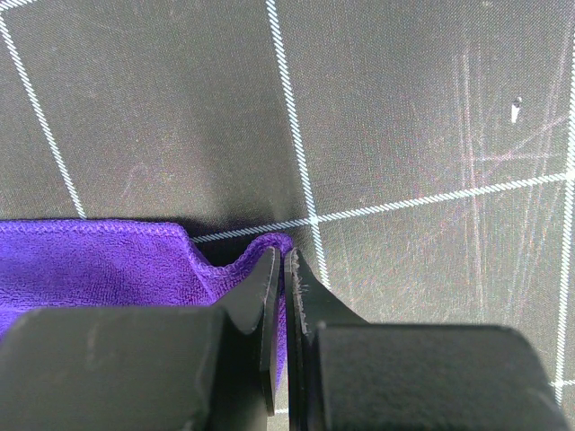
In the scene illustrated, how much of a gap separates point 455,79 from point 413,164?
0.035 m

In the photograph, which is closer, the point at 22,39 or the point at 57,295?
the point at 22,39

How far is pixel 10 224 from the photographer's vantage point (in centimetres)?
16.2

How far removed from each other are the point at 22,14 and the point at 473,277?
21.4 centimetres

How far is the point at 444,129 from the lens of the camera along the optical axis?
0.137 metres

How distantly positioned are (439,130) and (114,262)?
0.496ft

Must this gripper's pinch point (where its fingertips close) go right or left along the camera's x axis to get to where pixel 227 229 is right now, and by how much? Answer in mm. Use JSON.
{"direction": "left", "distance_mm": 25}

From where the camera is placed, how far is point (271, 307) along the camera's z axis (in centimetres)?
9.9

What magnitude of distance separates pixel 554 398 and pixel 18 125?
0.625ft

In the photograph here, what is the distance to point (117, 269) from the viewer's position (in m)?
0.160

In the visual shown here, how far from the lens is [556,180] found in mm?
140

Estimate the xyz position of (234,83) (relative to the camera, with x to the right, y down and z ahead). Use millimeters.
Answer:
(-21, -51, 137)

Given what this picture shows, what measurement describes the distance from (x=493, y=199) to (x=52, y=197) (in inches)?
7.63

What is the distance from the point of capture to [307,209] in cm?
15.2

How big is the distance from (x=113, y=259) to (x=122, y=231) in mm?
15

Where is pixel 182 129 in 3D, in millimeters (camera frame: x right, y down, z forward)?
(-44, -35, 144)

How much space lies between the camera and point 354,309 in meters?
0.083

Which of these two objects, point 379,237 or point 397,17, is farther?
point 379,237

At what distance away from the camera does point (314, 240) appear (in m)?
0.157

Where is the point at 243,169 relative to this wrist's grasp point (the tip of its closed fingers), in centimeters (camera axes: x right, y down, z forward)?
(-1.7, -3.7, -0.1)

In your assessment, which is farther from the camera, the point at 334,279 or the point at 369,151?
the point at 334,279

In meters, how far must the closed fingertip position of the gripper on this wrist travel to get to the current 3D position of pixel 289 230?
0.014

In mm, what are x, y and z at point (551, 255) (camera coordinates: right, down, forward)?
(114, 18, 151)

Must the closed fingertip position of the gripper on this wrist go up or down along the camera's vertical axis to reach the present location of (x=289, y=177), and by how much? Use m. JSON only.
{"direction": "up", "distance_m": 0.034}

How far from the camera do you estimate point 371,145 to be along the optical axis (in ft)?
0.463
